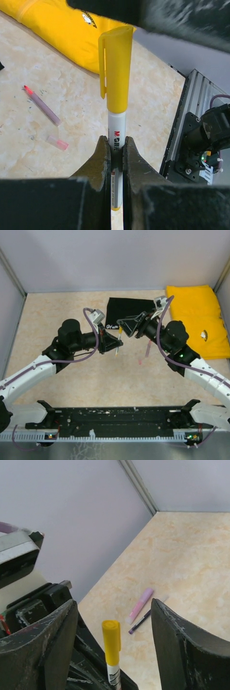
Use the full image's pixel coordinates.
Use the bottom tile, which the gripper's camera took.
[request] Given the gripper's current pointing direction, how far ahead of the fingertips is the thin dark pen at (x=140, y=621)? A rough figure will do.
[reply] 19 cm.
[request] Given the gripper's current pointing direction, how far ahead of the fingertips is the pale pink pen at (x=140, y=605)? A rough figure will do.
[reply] 23 cm.
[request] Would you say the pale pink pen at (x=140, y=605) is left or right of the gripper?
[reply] Right.
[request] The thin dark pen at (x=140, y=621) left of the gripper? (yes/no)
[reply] No.
